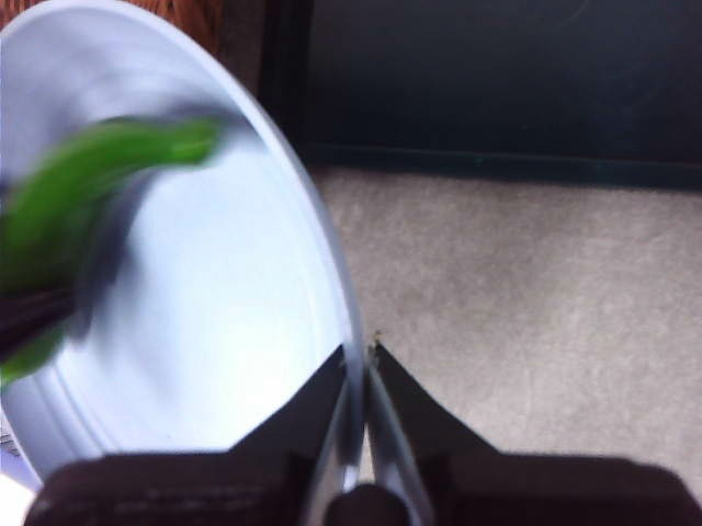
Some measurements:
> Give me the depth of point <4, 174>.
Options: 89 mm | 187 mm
187 mm
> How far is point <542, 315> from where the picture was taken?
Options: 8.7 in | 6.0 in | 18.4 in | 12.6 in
8.7 in
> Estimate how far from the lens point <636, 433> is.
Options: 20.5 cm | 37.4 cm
20.5 cm
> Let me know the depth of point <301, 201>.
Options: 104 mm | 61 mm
104 mm
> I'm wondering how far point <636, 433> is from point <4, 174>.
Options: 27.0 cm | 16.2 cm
27.0 cm
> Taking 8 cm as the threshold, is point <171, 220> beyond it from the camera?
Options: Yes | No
Yes
